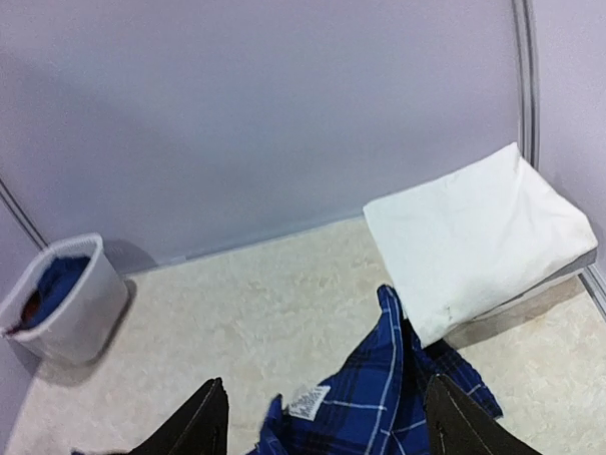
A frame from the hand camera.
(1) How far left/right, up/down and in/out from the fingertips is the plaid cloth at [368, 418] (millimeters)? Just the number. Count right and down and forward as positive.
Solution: 45, 217, 128
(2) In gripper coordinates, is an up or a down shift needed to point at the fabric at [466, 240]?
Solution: down
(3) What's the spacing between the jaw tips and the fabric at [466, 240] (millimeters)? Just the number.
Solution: 371
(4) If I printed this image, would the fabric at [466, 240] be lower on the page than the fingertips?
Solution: no
